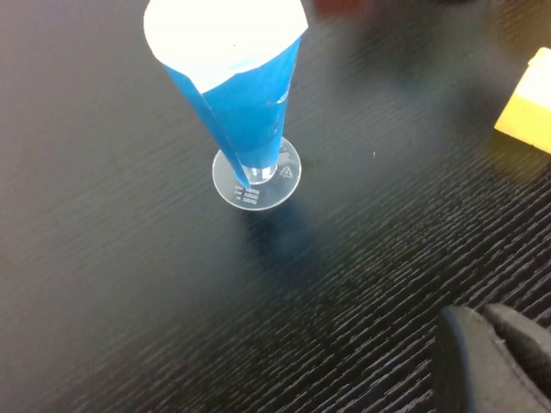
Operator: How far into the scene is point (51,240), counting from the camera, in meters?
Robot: 0.301 m
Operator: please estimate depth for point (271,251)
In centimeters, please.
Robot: 29.0 cm
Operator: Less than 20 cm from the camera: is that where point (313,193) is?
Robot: no
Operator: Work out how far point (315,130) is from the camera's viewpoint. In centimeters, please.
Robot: 32.1 cm
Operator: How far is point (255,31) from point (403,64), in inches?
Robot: 7.0 in
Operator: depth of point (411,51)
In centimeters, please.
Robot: 34.2 cm
